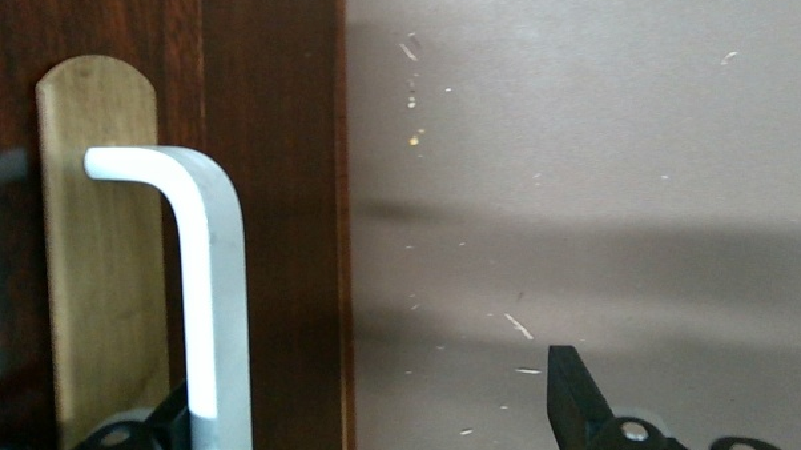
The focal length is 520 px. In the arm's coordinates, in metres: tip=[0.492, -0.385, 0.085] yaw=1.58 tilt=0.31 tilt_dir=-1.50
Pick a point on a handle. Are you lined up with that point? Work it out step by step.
Handle: at (196, 187)
Spot straight below the gripper: (467, 273)
Gap right in the picture: about -0.024 m
Gap up in the picture: about 0.064 m
Picture right, in the arm's axes = (cos(yaw), sin(yaw)) = (cos(1.58), sin(1.58)) = (-0.009, 1.000)
Picture up, in the arm's axes = (-sin(yaw), cos(yaw)) = (-1.000, -0.009)
Move = gap right * picture right + gap up * picture up = -0.024 * (-0.009, 1.000) + 0.064 * (-1.000, -0.009) = (-0.064, -0.025) m
New position = tip + move = (0.492, -0.385) + (-0.064, -0.025) = (0.428, -0.410) m
Length of the move = sqrt((-0.064)^2 + (-0.025)^2) = 0.069 m
Lined up (within 0.02 m)? 0.069 >= 0.02, so no
